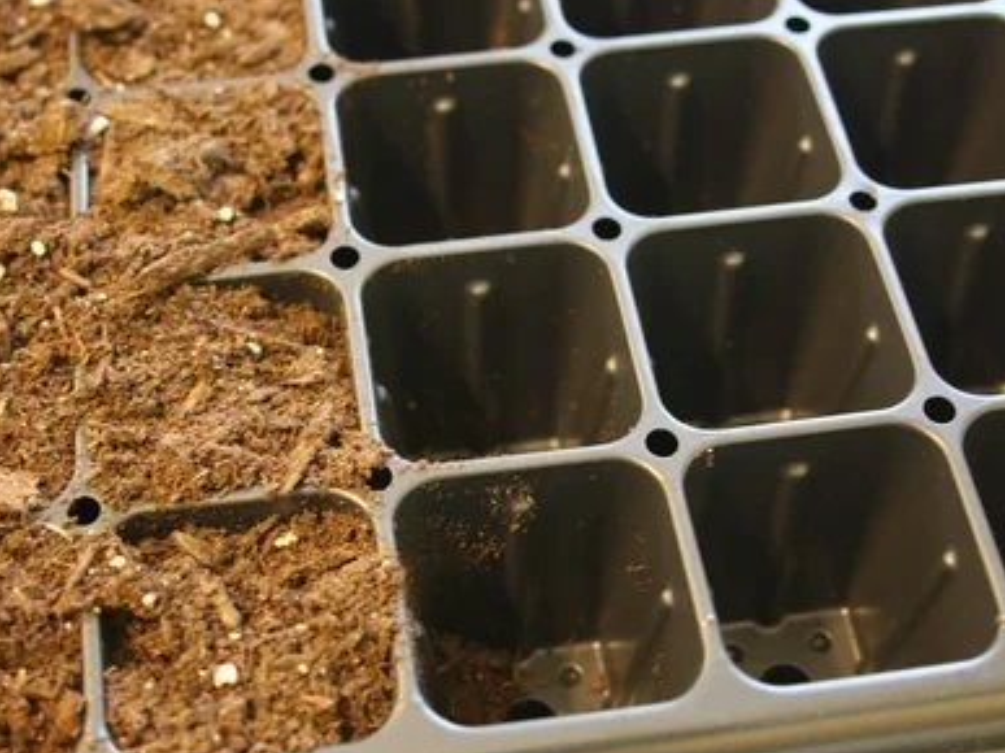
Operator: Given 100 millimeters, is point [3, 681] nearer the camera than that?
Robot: No.
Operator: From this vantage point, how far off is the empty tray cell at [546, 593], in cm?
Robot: Roughly 28.5 centimeters from the viewpoint.
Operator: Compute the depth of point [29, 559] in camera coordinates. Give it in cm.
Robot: It's roughly 25.9 centimeters from the lens.
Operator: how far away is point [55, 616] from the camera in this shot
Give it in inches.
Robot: About 10.0 inches.
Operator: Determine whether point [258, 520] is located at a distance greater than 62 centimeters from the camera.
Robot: No.
